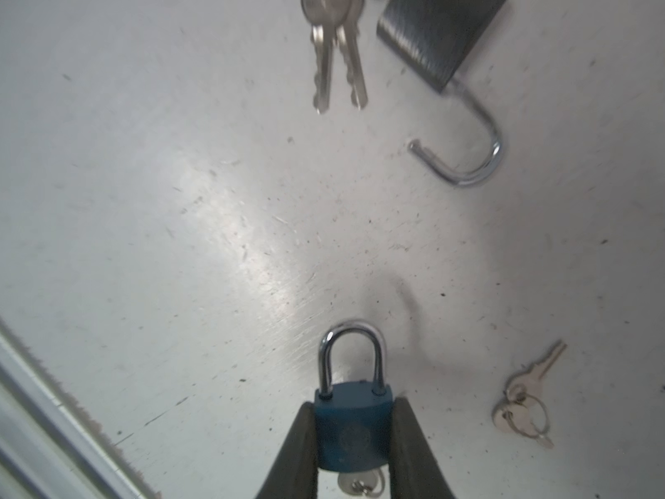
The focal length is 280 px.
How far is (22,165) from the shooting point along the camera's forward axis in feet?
0.35

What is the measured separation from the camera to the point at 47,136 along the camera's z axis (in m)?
0.11

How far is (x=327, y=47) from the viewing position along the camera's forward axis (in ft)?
0.31

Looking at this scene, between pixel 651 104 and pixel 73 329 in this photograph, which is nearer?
pixel 651 104

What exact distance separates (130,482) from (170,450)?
1.04 inches

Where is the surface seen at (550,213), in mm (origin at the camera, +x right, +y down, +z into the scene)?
(81, -13, 100)

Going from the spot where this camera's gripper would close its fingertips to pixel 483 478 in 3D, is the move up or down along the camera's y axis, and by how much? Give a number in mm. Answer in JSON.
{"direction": "down", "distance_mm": 43}

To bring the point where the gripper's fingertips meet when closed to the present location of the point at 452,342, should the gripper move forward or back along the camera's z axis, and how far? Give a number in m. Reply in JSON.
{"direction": "forward", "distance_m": 0.018}

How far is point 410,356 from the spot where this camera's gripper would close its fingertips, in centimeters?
3.7

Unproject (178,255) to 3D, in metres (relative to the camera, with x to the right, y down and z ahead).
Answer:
(-0.059, 0.003, 0.110)

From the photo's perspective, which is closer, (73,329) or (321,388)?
(321,388)

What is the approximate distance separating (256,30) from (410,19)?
50mm

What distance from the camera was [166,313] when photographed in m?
0.11

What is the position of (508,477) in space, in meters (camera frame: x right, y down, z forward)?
(0.080, 0.098, 0.117)

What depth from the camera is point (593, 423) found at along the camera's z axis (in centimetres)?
11.1

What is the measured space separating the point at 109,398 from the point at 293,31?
15.5 cm

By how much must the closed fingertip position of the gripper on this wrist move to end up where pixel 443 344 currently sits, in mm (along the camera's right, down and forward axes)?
(41, -19, 18)

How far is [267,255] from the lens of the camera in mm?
108

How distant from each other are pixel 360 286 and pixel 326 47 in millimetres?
79

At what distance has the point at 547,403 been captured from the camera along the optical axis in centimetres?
11.1

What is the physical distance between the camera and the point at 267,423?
12.0 cm

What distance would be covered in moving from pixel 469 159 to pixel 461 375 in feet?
0.27

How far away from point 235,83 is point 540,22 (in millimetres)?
103

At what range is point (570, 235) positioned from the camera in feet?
0.33
